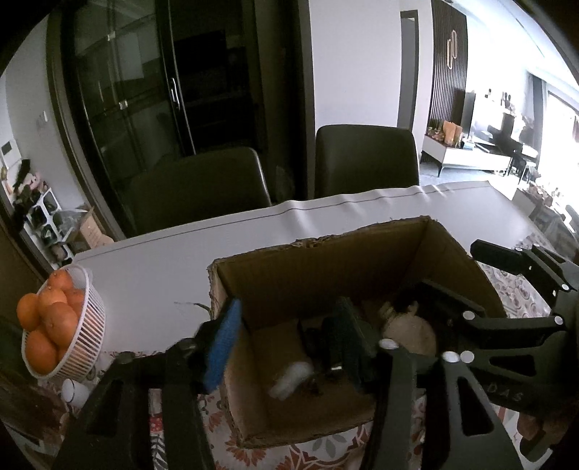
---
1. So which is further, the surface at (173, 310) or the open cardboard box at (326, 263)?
surface at (173, 310)
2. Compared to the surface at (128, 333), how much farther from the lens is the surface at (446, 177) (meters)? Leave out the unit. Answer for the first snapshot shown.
1.766
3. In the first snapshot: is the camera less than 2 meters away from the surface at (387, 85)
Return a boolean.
true
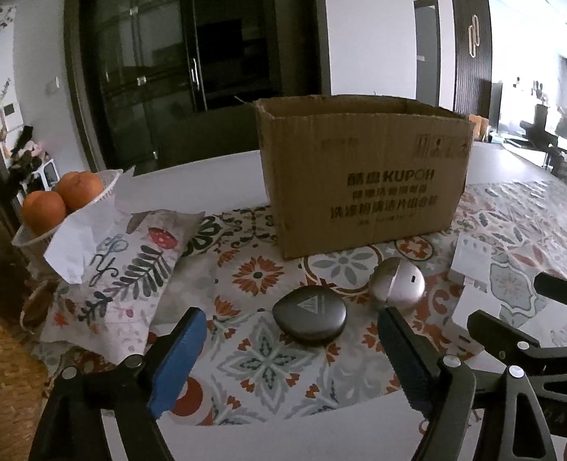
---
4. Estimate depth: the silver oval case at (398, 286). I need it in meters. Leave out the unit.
0.194
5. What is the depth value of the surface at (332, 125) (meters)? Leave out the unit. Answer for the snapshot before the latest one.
0.616
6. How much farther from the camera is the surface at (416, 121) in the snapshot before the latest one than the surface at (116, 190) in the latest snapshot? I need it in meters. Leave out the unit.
1.616
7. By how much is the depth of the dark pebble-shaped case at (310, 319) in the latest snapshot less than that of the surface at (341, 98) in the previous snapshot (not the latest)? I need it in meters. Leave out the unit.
0.877
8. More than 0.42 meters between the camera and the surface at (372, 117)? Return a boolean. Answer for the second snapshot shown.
false
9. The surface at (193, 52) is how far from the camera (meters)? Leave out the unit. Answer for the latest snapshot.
1.122
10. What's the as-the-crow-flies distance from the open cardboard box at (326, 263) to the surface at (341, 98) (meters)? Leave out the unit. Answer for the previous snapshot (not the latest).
1.246
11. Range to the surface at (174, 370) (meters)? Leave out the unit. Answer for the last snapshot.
0.074
